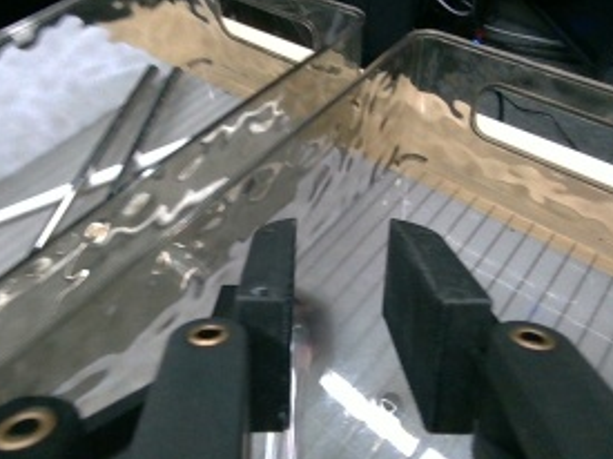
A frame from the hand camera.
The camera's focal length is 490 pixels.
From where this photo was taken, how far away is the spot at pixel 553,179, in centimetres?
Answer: The depth is 22.7 cm.
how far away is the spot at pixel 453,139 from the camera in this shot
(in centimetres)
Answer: 24.9 cm from the camera.
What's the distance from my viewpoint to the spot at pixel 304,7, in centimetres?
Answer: The camera is 25.5 cm from the spot at pixel 304,7.
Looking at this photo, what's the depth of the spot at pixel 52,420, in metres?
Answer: Close to 0.056 m.
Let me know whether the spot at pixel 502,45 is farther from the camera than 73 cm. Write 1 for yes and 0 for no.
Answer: 1
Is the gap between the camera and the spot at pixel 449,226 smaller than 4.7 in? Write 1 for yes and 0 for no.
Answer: 0
